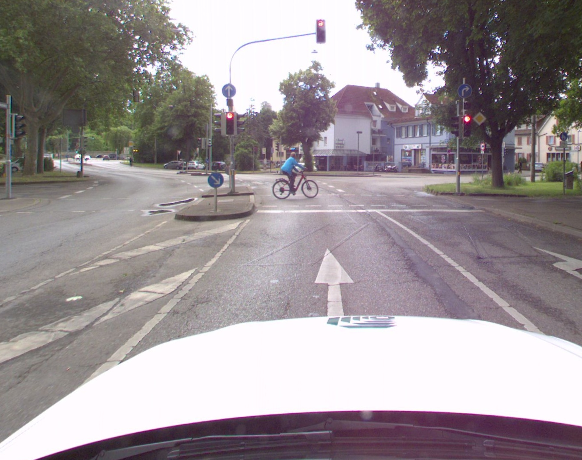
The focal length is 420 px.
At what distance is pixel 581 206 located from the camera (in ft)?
40.9

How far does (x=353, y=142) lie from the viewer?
208 feet

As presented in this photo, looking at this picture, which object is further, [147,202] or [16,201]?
[16,201]

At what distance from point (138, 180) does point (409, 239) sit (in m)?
29.1

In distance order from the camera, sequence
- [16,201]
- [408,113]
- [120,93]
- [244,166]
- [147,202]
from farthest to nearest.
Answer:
[408,113] → [244,166] → [120,93] → [16,201] → [147,202]

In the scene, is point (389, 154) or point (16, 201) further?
point (389, 154)

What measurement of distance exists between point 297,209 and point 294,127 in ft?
113

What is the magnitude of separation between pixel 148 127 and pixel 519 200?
2964 inches

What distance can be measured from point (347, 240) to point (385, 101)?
64037 millimetres

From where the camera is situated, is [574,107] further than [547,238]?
Yes

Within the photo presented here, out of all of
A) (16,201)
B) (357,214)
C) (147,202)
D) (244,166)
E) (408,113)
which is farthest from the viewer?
(408,113)

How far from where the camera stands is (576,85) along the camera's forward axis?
1029 inches

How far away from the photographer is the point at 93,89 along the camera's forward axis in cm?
4118

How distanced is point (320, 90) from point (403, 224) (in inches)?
1340

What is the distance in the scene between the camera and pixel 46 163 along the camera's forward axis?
5159 cm

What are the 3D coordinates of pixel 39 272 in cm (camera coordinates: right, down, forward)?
(-344, 51, 661)

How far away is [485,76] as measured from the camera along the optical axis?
64.6 feet

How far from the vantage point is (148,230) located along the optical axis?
9787mm

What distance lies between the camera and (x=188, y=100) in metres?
75.6

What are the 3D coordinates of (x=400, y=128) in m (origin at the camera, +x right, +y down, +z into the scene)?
(16.08, -14.50, 57.90)

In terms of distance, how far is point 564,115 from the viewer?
88.7 ft

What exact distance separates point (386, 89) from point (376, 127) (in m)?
10.1

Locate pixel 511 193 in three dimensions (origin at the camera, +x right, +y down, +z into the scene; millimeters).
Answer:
(9856, -1501, 17334)
